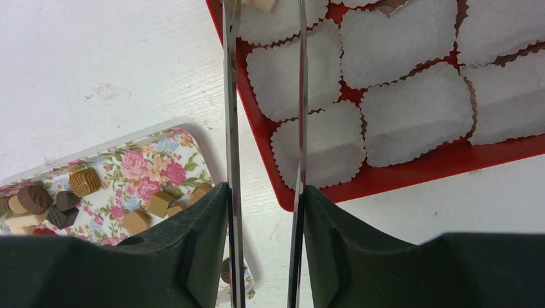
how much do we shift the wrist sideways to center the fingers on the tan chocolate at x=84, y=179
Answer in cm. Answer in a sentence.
Measured left/right from the fingertips, the tan chocolate at x=84, y=179 sits 19.9 cm left.
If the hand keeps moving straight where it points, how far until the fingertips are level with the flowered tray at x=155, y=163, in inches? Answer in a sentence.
For the fingertips to be even with the flowered tray at x=155, y=163, the arm must advance 4.0 in.
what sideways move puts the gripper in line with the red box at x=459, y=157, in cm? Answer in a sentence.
Laterally, the red box at x=459, y=157 lies away from the gripper tips by 15.3 cm right.
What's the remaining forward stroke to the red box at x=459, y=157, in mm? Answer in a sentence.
The axial distance from the jaws to the red box at x=459, y=157 is 56 mm.
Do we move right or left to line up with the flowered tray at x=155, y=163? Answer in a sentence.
The lateral correction needed for the flowered tray at x=155, y=163 is to the left.
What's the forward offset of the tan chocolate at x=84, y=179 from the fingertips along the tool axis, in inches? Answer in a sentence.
For the fingertips to be even with the tan chocolate at x=84, y=179, the arm must advance 3.6 in.
